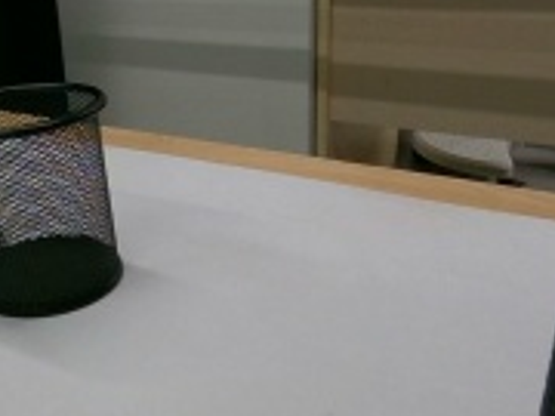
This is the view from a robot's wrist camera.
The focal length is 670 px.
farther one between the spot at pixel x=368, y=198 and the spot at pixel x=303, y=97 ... the spot at pixel x=303, y=97
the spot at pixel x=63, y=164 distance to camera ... 30.5 cm
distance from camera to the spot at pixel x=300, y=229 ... 41.6 cm
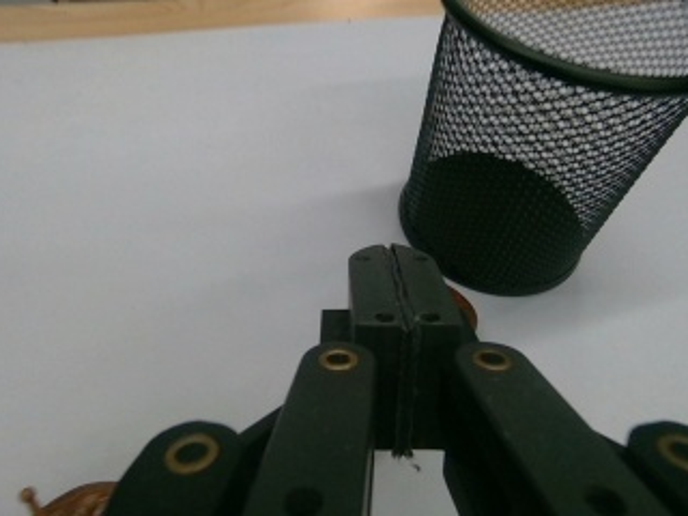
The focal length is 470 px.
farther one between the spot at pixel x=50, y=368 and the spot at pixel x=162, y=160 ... the spot at pixel x=162, y=160
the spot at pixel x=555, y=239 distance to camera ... 16.4 cm
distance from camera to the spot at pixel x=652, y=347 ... 17.6 cm
